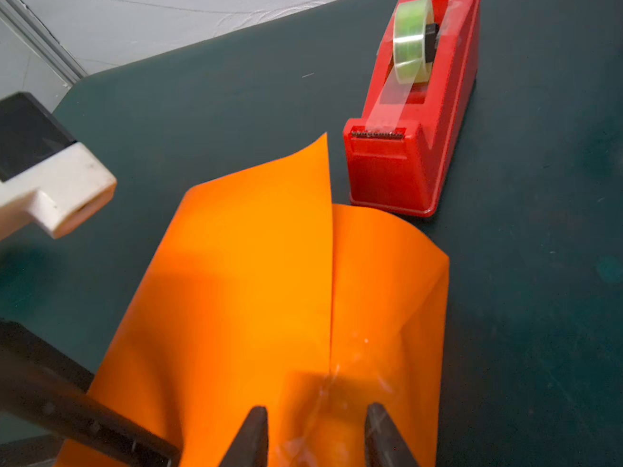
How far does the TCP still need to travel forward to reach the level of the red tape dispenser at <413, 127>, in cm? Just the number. 11.9
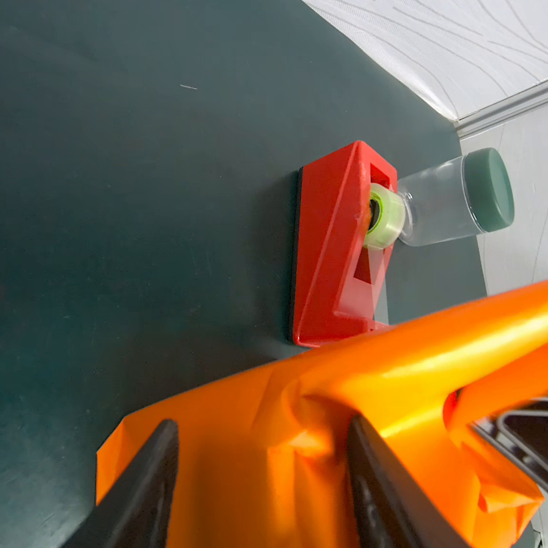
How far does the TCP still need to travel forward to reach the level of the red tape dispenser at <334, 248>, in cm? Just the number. 16.1
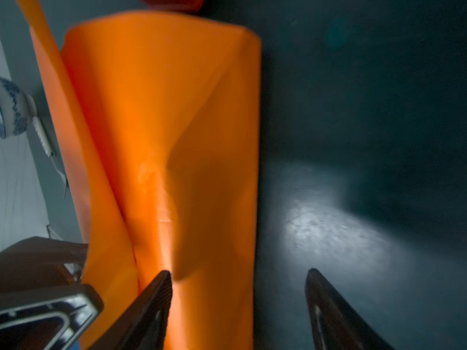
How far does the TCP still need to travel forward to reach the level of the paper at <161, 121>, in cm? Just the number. 2.6
